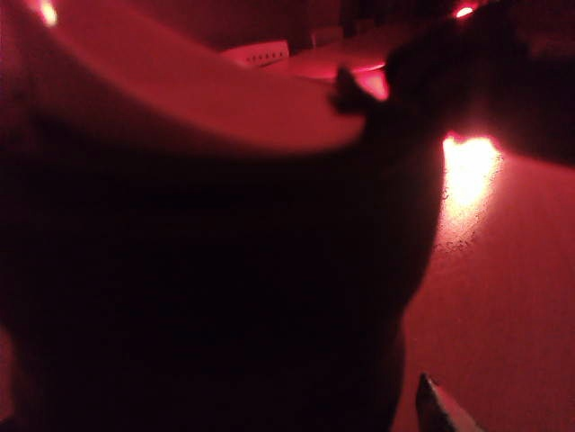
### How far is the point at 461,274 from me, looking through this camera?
38.6 centimeters

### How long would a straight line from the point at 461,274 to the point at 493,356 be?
10.2 centimeters

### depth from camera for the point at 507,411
25.5 centimeters

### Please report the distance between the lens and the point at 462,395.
26.5 centimeters

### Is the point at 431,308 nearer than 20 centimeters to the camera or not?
nope

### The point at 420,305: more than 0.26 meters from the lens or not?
yep

